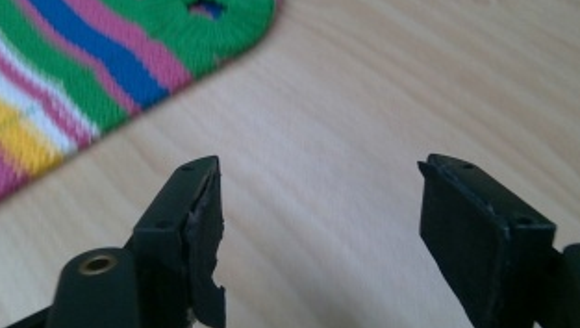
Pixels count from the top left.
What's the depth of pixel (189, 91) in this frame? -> 18.7 centimetres
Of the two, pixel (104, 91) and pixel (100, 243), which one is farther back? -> Pixel (104, 91)
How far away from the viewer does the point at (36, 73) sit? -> 18.4 centimetres
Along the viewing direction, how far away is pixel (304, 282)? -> 14.6 centimetres
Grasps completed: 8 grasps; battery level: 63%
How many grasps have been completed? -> 8 grasps have been completed.
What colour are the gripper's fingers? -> Black
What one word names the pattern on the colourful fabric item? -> Striped
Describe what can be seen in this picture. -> A knitted or woven item in several bright colours lies on a pale wooden surface at the upper left. Two dark gripper fingers with worn edges reach in from the bottom, with an open gap between them.
